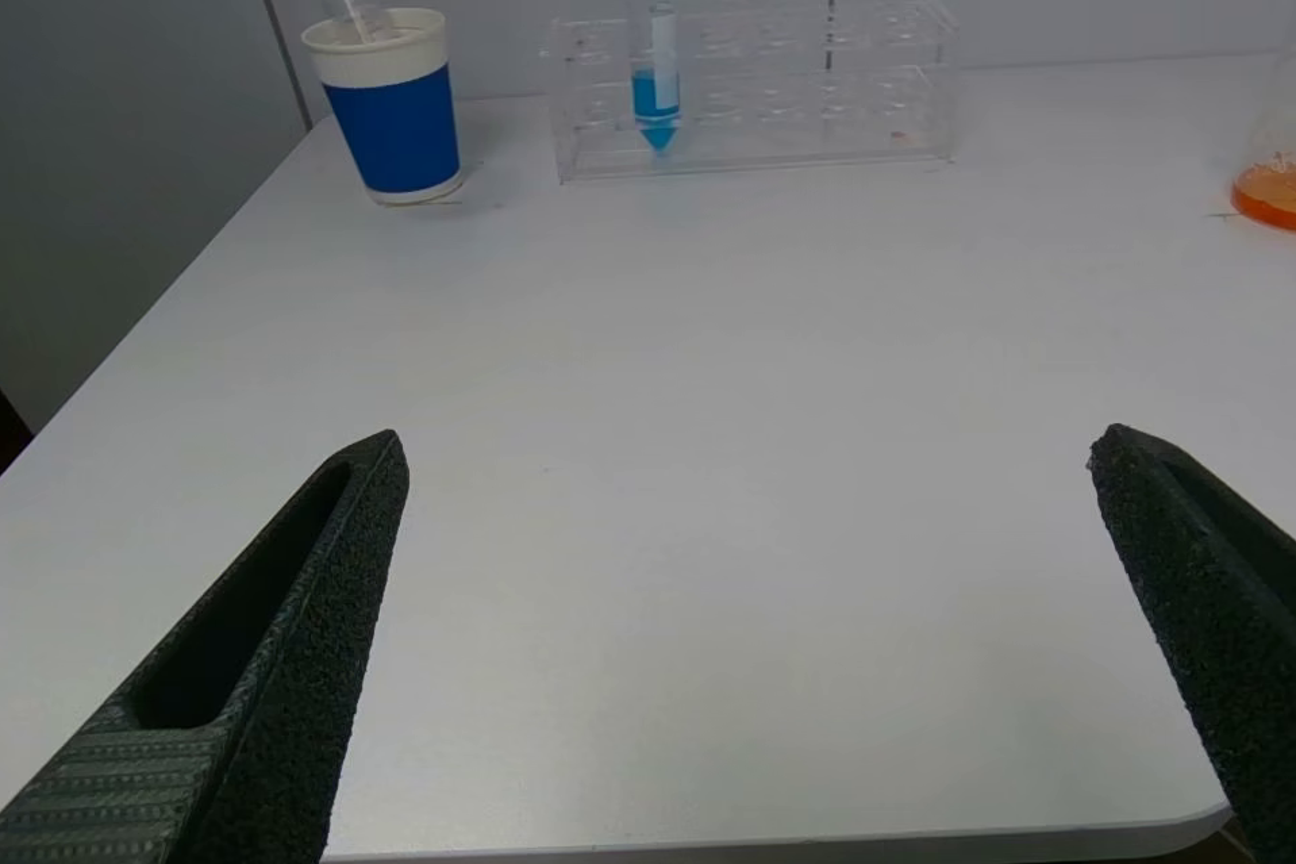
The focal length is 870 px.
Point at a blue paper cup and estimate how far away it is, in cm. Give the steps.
Pixel: (384, 72)
Edges: (338, 117), (452, 96)
Span in the image = √((452 − 338)² + (117 − 96)²) = 116 px
Actual span ≈ 6.5 cm
Depth = focal length × actual span ÷ span in the image = 870 × 6.5 ÷ 116 = 48.8 cm
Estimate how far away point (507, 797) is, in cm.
23.0
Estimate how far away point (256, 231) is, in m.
0.509
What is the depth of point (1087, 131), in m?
0.544
